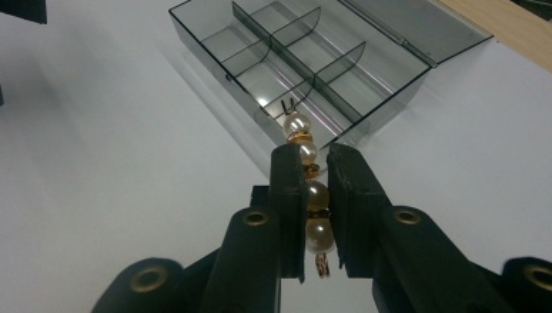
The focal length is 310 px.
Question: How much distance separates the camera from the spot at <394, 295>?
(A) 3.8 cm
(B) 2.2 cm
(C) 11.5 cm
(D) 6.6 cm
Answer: (D) 6.6 cm

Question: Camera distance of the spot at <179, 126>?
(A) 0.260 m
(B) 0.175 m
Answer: (A) 0.260 m

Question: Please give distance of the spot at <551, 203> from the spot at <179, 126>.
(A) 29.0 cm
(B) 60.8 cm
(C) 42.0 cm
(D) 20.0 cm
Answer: (A) 29.0 cm

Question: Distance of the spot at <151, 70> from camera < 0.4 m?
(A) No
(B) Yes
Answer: (B) Yes

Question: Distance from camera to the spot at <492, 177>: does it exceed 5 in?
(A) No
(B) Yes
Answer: (B) Yes

